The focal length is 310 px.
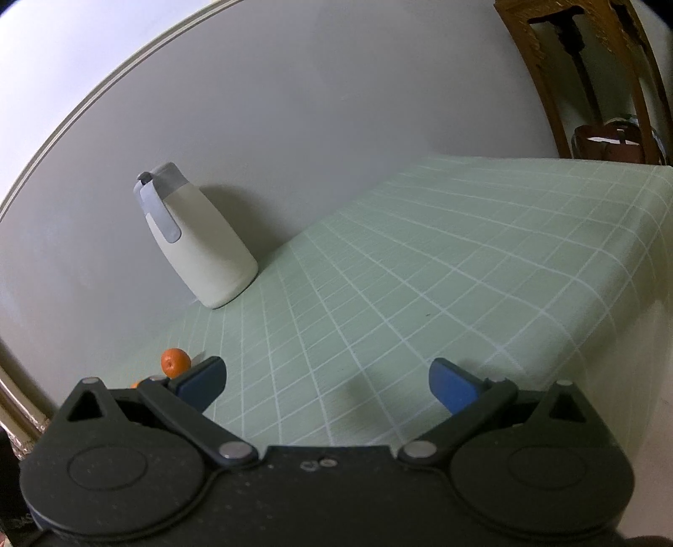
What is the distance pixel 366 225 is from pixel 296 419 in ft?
1.038

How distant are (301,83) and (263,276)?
390 mm

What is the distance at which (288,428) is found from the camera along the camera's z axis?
0.203 m

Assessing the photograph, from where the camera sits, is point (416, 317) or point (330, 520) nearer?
point (330, 520)

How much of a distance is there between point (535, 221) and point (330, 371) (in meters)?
0.218

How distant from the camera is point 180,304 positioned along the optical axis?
63.1cm

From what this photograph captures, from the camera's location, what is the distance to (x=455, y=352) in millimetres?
178

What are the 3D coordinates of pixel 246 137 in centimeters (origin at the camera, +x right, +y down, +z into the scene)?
(-15.9, -29.2, 54.6)

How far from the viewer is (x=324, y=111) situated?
1.819 ft

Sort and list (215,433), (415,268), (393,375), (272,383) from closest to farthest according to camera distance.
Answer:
(215,433) < (393,375) < (272,383) < (415,268)

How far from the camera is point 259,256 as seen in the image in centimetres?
62.8

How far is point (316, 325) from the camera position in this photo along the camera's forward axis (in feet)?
0.994

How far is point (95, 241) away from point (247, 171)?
38.0cm

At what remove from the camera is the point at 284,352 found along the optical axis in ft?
0.965

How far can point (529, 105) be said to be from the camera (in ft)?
1.992

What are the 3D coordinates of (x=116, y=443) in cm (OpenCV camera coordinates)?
(-4.5, 3.3, 5.0)

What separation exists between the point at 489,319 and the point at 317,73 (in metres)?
0.580

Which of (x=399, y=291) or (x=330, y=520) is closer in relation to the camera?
(x=330, y=520)

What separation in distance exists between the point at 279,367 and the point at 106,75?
707 millimetres

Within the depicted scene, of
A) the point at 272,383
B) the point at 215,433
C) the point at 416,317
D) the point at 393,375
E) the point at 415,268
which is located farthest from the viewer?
the point at 415,268

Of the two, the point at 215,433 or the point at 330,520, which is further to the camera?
the point at 215,433

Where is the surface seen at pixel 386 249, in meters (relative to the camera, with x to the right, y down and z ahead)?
(0.066, -0.043, 0.351)

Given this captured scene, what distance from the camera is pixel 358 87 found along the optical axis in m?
0.547
